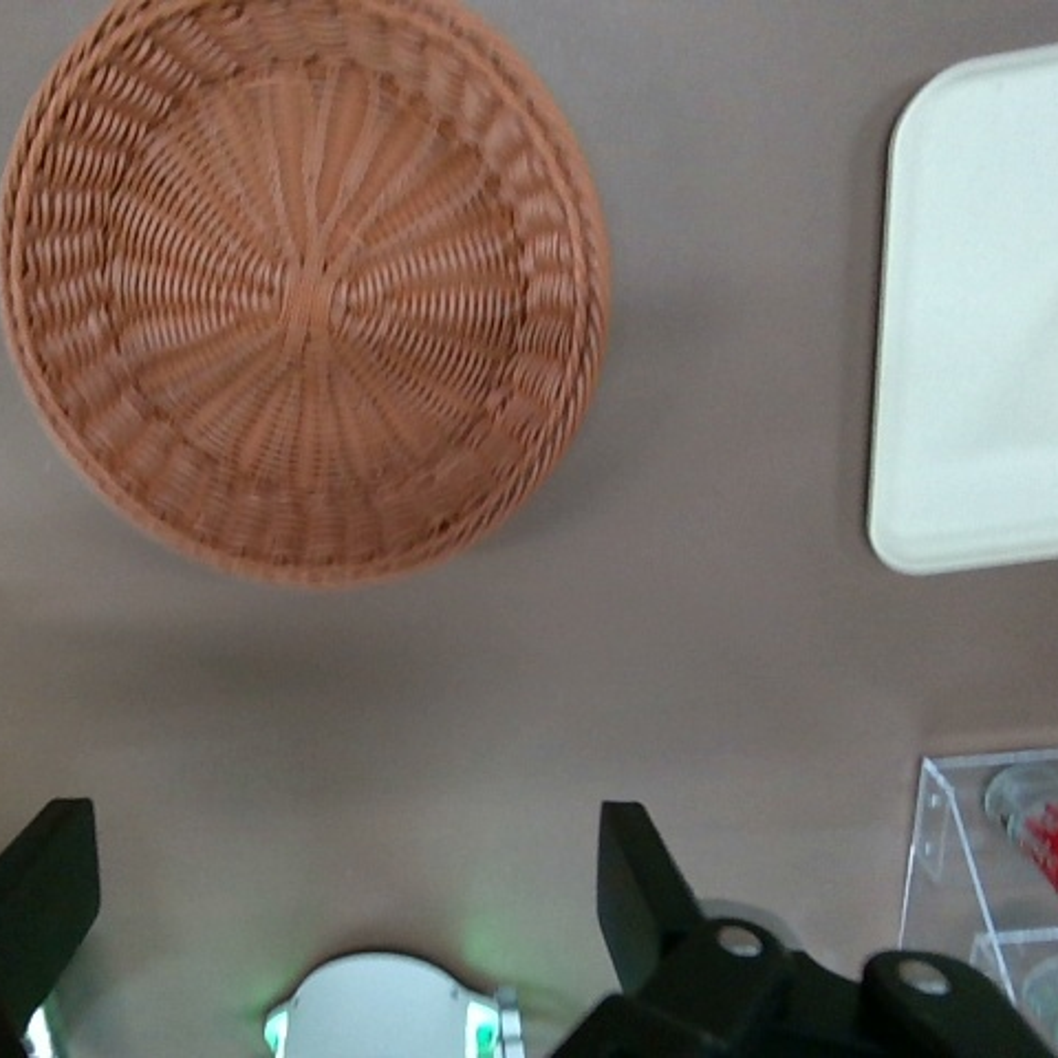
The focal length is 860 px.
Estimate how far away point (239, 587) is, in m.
0.531
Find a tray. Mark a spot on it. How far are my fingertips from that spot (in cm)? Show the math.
Where the fingertips would meet: pixel (354, 814), depth ≈ 16.3 cm
Tray: pixel (1006, 329), depth ≈ 44.8 cm
Ahead = object depth - fingertip depth = 44.8 - 16.3 = 28.5 cm
Right of the fingertips ≈ 32.2 cm
Down from the fingertips ≈ -16.4 cm
Distance = sqrt(ahead^2 + right^2 + down^2) = sqrt(28.5^2 + 32.2^2 + (-16.4)^2) = 46.0 cm
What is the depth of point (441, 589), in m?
0.526
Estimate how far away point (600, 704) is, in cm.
55.7
